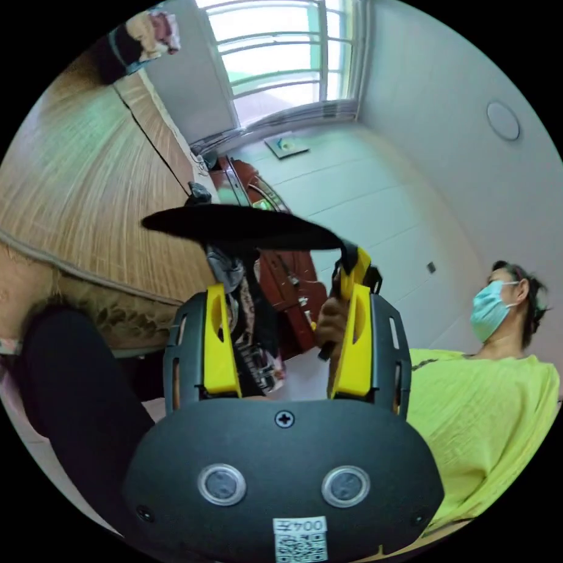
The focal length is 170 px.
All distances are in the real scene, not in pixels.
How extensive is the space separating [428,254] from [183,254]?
2672 mm

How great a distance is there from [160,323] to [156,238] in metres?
0.269

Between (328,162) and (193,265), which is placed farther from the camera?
(328,162)

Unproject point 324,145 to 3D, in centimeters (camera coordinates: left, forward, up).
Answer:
(-74.6, 244.5, 243.1)

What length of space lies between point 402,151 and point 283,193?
2.690m

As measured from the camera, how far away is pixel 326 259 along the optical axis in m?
2.001

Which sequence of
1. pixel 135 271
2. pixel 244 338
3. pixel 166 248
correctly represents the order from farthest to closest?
pixel 244 338 > pixel 166 248 > pixel 135 271

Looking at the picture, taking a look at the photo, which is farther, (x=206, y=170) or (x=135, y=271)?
(x=206, y=170)

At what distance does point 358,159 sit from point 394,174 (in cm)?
66.4

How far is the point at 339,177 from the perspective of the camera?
224.4 cm

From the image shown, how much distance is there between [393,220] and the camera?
1979 millimetres

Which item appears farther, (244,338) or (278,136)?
(278,136)

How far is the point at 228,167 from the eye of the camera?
7.204ft

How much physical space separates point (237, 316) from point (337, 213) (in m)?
1.877

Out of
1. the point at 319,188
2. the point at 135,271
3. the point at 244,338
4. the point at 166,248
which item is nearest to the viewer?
the point at 135,271

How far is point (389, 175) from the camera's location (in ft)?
7.126

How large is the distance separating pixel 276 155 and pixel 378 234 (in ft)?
6.723

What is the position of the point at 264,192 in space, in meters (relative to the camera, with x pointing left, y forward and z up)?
(0.244, 2.183, 1.228)

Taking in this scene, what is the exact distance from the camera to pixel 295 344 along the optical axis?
63.74 inches

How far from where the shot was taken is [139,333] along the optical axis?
328 mm

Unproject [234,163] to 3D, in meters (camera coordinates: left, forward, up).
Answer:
(0.760, 2.319, 1.866)

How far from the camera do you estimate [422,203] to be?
6.536ft

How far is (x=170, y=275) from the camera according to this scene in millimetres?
456
